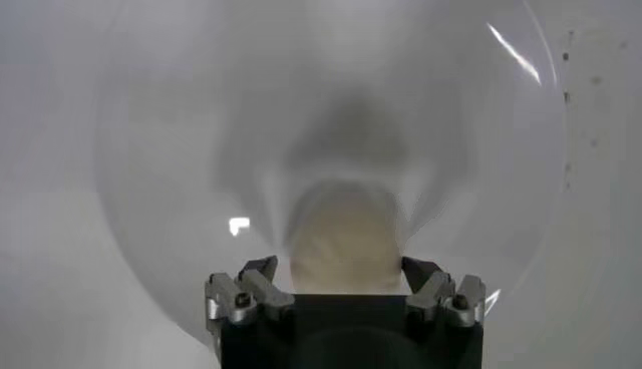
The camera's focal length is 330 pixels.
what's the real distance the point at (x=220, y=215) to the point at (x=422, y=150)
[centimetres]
Around 15.3 cm.
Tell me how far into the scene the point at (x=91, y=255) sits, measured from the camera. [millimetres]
Around 234 mm.
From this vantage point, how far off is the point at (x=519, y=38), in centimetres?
Around 22.2 cm.
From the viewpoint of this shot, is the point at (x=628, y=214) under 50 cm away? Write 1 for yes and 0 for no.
1
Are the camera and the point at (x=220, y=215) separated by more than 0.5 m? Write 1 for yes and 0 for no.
0
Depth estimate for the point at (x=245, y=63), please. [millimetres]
Around 220 mm.
